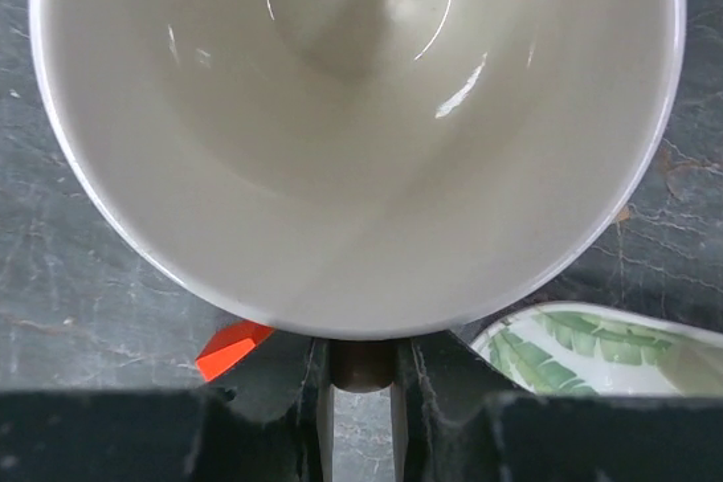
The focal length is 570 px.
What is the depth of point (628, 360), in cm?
23.1
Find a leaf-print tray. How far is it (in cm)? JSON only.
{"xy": [567, 348], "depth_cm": 23.2}
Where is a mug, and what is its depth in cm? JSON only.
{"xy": [356, 81], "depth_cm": 14.1}
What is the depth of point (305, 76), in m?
0.14
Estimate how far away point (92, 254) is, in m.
0.23
